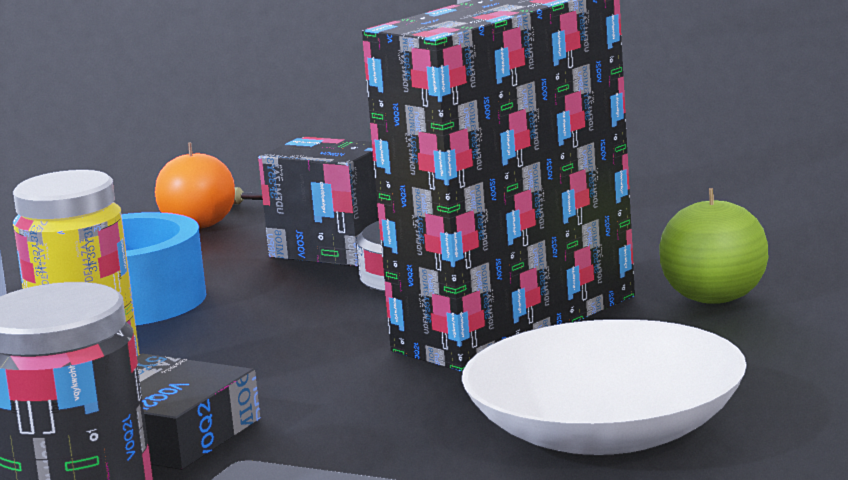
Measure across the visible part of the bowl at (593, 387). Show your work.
True size: about 14.6 cm
Opposite edges: (465, 387), (737, 387)
Apparent size = 737 - 465 = 272 px
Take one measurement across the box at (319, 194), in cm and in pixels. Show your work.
True size: about 9.2 cm
Opposite edges: (314, 138), (325, 262)
Apparent size = sqrt((325 - 314)^2 + (262 - 138)^2) = 124 px
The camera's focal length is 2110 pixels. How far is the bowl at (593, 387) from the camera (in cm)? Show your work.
Depth = focal length * true size / apparent size = 2110 * 14.6 / 272 = 113.3 cm
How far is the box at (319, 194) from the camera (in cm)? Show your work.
Depth = focal length * true size / apparent size = 2110 * 9.2 / 124 = 156.5 cm
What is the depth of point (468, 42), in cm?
122.1
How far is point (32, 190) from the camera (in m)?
1.219
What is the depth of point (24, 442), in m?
1.067
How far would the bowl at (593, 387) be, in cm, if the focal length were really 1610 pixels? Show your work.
Depth = focal length * true size / apparent size = 1610 * 14.6 / 272 = 86.4 cm
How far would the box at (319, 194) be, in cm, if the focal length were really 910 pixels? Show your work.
Depth = focal length * true size / apparent size = 910 * 9.2 / 124 = 67.5 cm
